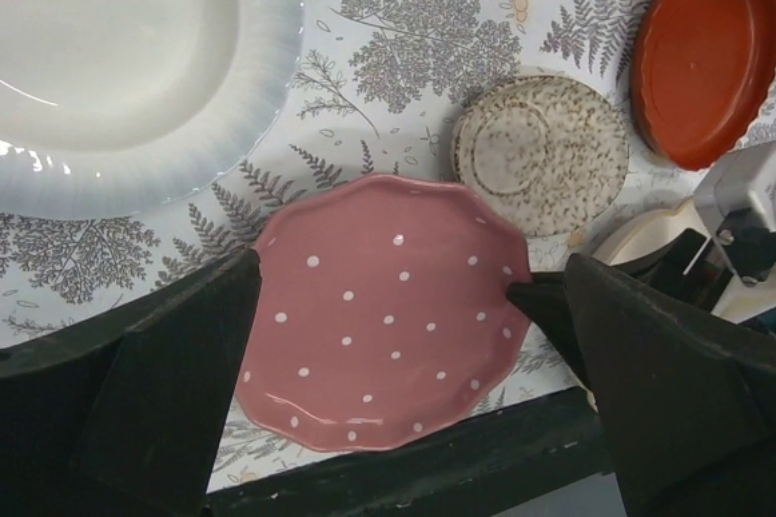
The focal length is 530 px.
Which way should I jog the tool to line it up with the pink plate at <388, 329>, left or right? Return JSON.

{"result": "left"}

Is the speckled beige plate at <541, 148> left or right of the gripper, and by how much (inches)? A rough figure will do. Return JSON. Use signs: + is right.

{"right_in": 4}

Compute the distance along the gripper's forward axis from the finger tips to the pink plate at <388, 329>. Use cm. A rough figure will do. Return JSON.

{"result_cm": 7}

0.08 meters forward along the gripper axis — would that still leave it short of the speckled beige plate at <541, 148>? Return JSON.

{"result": true}

